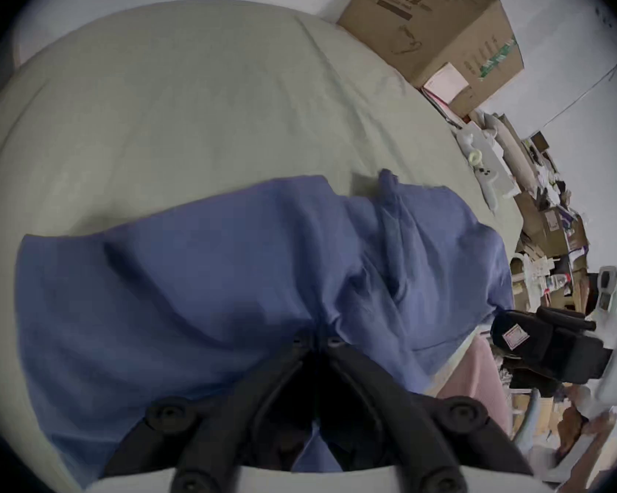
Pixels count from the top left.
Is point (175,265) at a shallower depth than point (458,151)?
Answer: yes
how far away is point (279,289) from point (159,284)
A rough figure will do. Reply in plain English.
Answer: The distance separating point (159,284) and point (279,289) is roughly 0.06 meters.
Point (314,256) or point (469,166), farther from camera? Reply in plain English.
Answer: Of point (314,256) and point (469,166), the more remote from the camera is point (469,166).
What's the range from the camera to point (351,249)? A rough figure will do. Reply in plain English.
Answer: Point (351,249) lies at roughly 0.12 meters from the camera.
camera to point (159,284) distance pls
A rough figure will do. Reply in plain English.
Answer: The depth of point (159,284) is 0.09 meters.
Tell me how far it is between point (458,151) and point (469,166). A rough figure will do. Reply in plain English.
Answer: From point (458,151) to point (469,166) it is 0.05 meters.
